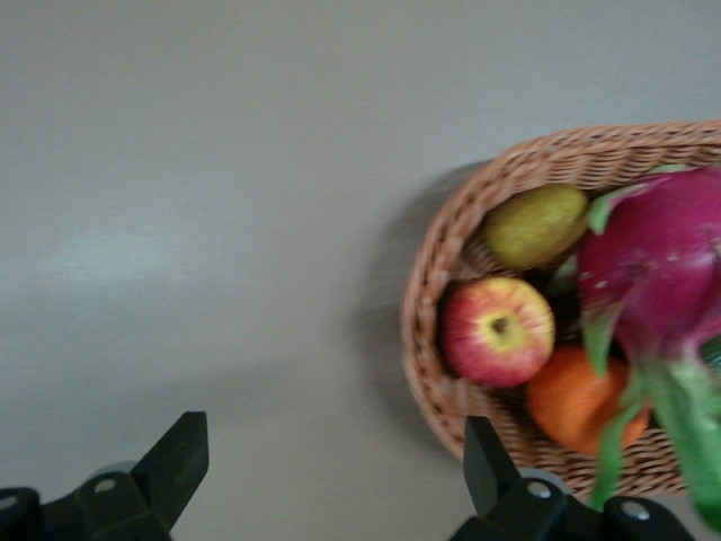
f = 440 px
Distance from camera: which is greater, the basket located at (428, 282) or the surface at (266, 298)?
surface at (266, 298)
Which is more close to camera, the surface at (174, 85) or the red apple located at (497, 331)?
red apple located at (497, 331)
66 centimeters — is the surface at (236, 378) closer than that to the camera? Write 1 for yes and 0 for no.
1
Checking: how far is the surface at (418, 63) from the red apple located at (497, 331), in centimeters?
20.2
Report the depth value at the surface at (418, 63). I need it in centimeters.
32.1
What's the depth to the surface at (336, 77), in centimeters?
31.9
